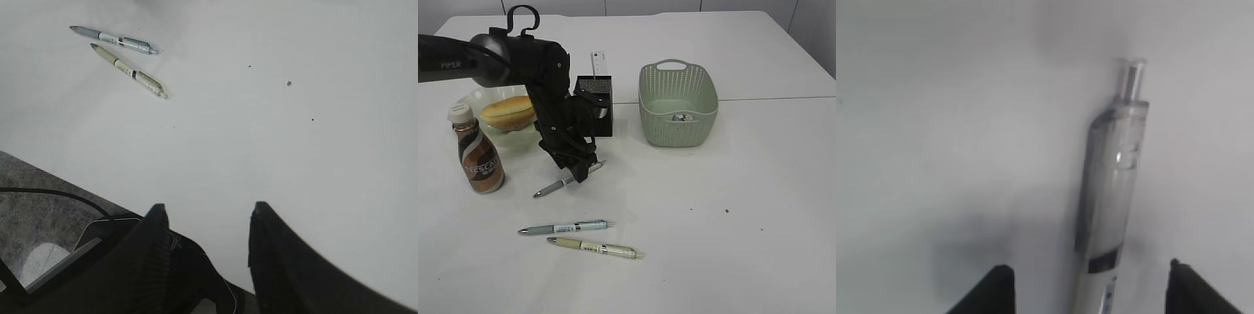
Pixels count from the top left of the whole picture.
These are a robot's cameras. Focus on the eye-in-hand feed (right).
Relative to the gripper's fingertips, the pen seen at (1110, 226) is positioned 6 mm right, 19 mm up and 6 mm forward.
